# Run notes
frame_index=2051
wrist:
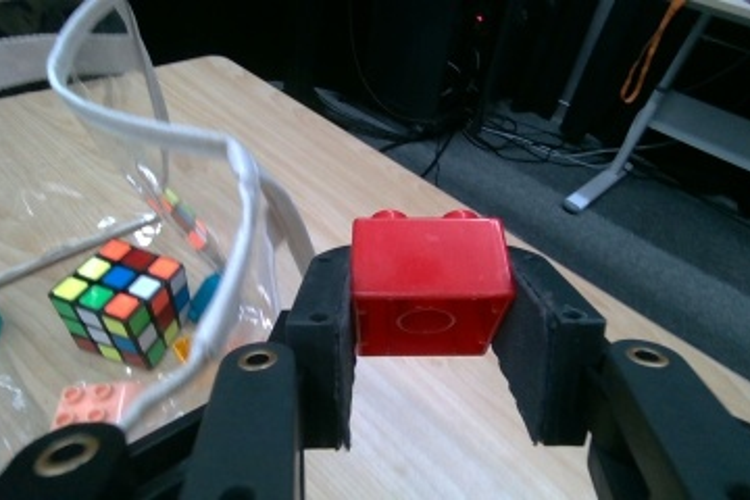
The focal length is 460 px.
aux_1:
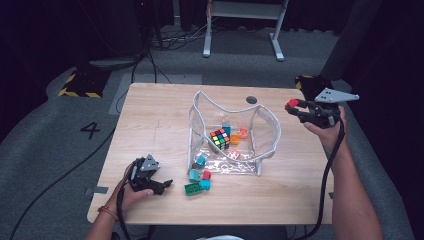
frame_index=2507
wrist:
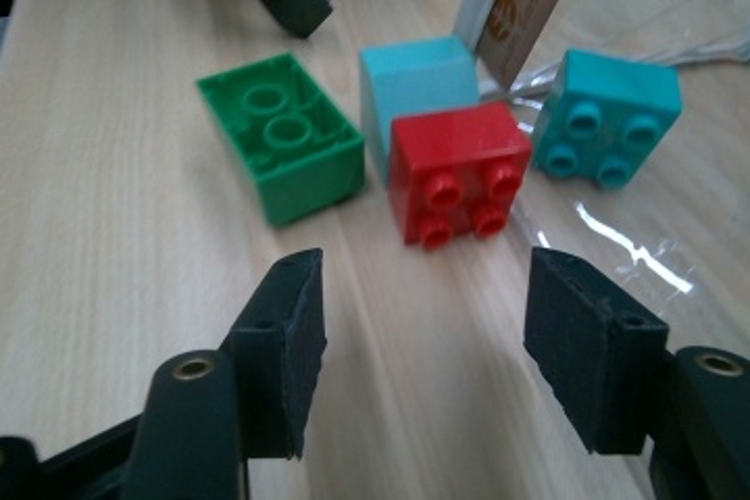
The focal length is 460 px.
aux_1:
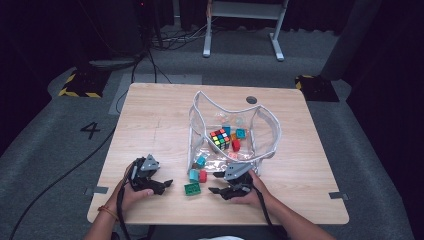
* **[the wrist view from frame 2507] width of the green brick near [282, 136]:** 29 millimeters
